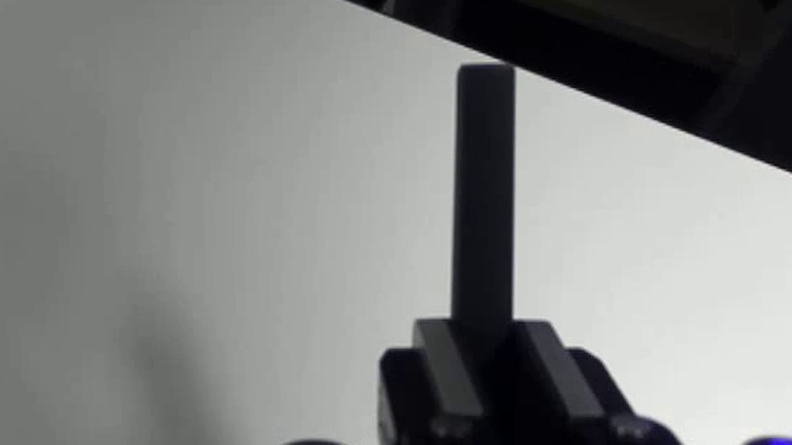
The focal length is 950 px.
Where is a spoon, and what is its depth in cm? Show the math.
Location: (484, 200)
Edges: (480, 366), (487, 63)
Size in pixels = √((487 - 480)² + (366 - 63)²) = 303 px
Actual size ≈ 5.3 cm
Depth = focal length × actual size / size in pixels = 950 × 5.3 / 303 = 16.6 cm
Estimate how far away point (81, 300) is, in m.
0.298
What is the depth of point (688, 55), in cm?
70.5
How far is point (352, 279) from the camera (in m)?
0.302
